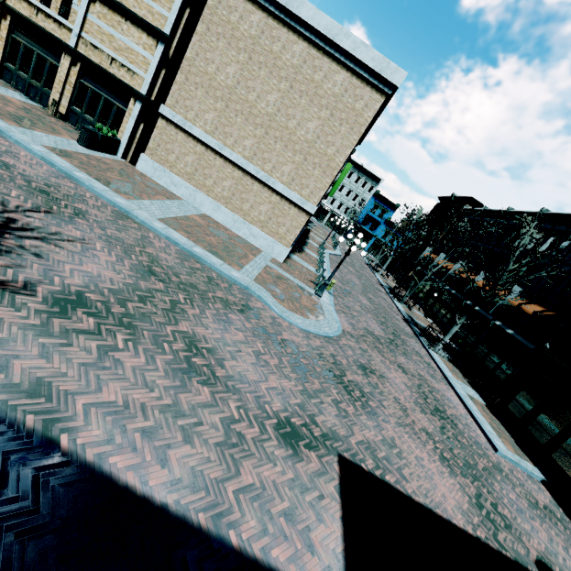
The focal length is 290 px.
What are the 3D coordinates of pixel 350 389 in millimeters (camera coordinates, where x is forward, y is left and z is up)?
(8879, -1984, -3156)

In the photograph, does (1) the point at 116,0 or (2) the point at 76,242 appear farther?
(1) the point at 116,0

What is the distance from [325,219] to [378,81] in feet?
159

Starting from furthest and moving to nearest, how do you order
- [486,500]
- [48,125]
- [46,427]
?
[48,125]
[486,500]
[46,427]

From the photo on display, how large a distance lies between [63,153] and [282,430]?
13290mm

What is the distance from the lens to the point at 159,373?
5373 mm

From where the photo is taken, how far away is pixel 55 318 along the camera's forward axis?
202 inches

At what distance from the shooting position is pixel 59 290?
5.72 metres

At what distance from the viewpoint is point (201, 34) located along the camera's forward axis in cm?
1388

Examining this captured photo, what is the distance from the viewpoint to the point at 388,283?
37.1 meters

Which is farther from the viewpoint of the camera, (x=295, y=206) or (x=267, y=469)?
(x=295, y=206)

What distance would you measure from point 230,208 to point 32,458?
14009 mm

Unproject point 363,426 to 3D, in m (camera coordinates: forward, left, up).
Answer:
(7.58, -2.03, -3.68)

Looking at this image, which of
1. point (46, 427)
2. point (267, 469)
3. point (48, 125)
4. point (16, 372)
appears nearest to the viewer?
point (46, 427)

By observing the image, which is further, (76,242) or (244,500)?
(76,242)

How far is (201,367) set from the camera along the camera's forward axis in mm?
6094

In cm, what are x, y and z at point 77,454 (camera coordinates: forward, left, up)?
(364, 258, -209)

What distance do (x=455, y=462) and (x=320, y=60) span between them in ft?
54.9

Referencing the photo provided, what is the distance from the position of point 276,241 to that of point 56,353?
12325 mm

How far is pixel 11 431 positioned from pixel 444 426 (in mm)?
11751

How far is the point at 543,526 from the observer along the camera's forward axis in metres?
8.39

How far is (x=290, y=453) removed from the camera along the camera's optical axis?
5.51 meters

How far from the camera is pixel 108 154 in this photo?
15117 mm
